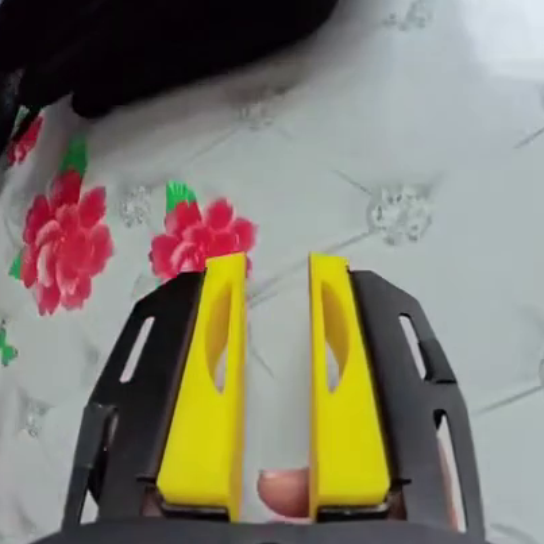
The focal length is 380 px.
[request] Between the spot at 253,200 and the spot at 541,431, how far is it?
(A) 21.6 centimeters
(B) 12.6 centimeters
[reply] (A) 21.6 centimeters
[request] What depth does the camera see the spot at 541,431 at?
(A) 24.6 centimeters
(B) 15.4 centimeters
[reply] (B) 15.4 centimeters
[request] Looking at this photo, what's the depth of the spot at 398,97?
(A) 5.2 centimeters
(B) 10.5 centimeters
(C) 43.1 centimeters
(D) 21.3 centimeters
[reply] (D) 21.3 centimeters
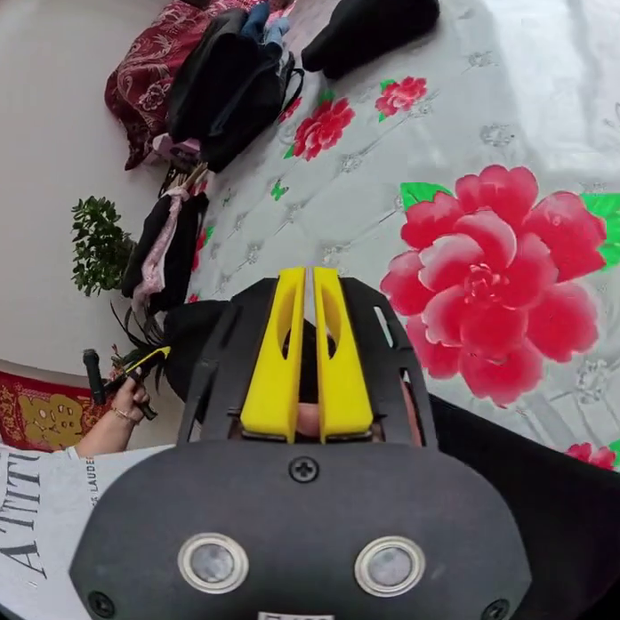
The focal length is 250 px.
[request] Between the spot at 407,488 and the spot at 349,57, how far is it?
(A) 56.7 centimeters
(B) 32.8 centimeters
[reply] (A) 56.7 centimeters
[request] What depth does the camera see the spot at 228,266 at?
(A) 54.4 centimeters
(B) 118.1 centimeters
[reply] (A) 54.4 centimeters
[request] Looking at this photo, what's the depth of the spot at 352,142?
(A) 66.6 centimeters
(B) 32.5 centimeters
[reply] (B) 32.5 centimeters
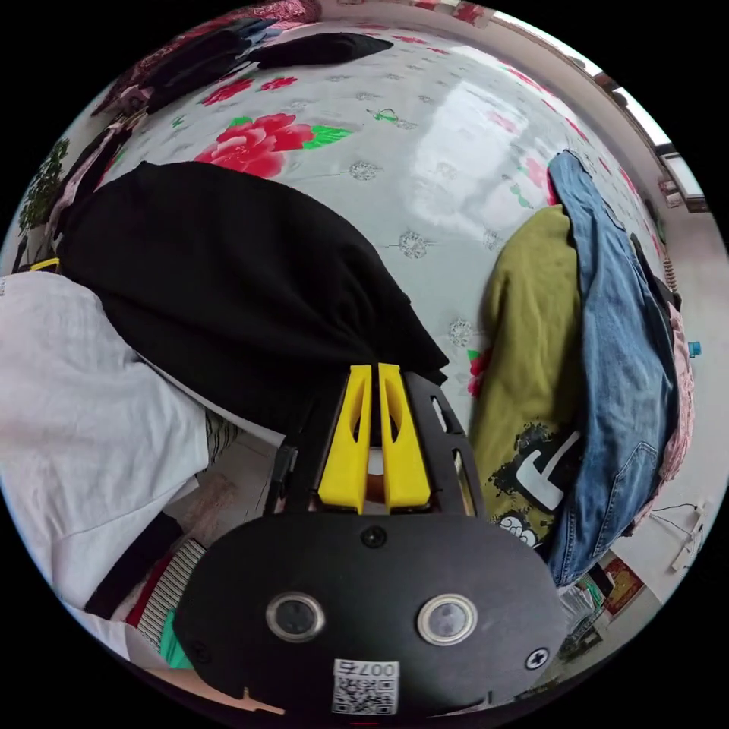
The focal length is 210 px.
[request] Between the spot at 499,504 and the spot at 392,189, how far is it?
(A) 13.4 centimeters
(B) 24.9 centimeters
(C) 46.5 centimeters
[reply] (C) 46.5 centimeters
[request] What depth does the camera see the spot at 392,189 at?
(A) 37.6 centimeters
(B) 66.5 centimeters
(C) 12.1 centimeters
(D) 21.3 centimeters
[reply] (D) 21.3 centimeters
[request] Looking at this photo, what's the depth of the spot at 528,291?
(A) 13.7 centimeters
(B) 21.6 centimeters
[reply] (B) 21.6 centimeters
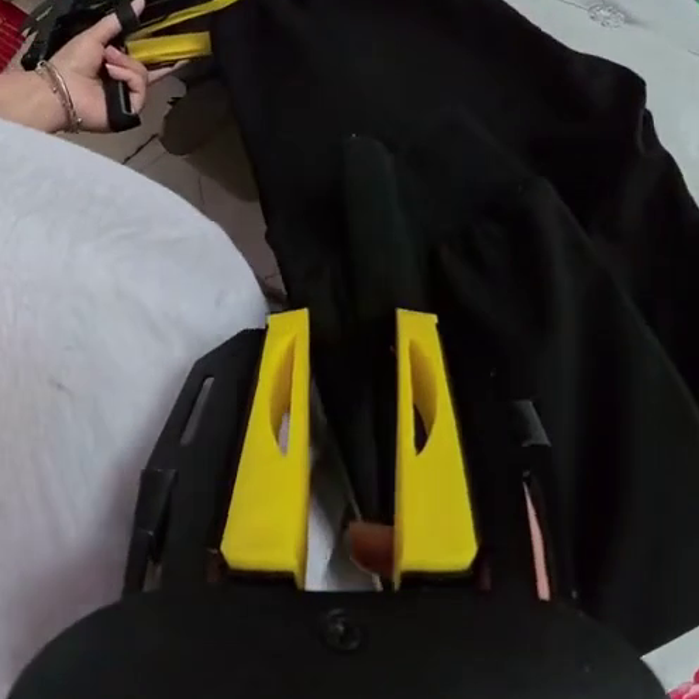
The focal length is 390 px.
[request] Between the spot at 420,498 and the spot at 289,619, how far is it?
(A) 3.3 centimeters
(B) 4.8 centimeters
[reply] (A) 3.3 centimeters
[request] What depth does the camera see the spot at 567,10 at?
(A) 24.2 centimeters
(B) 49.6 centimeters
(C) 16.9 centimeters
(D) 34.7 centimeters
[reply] (A) 24.2 centimeters
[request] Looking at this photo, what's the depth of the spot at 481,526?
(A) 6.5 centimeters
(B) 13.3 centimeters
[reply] (A) 6.5 centimeters
